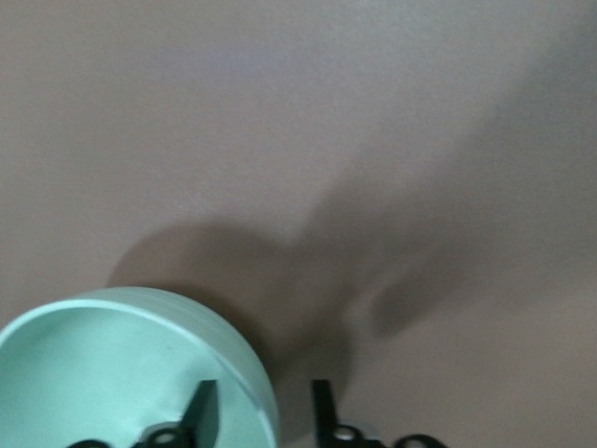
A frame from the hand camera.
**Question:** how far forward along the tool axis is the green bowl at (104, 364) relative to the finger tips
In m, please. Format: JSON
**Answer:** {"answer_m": 0.024}

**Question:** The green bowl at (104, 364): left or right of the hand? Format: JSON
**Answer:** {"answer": "left"}

